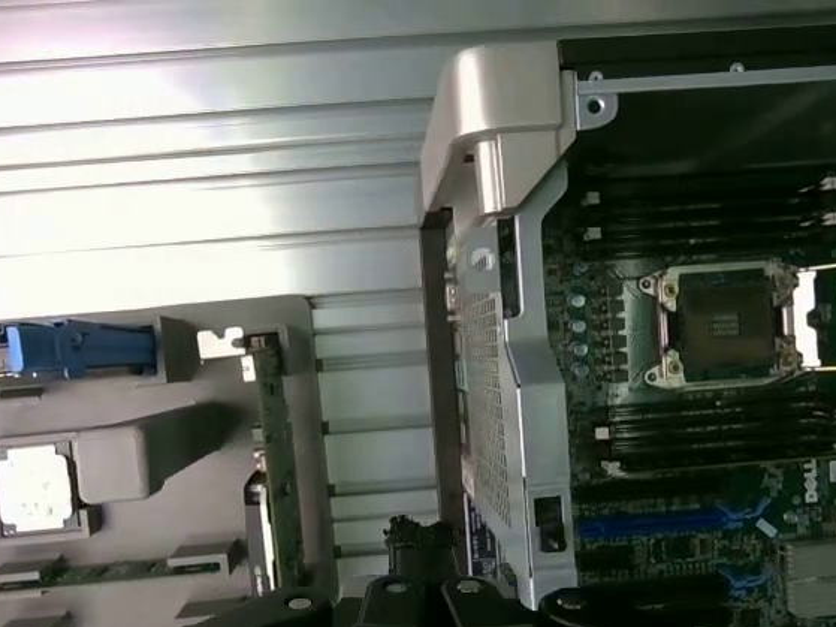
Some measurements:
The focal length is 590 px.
the CPU socket_width (cm):
8.3
the CPU socket depth from viewpoint (cm):
35.7
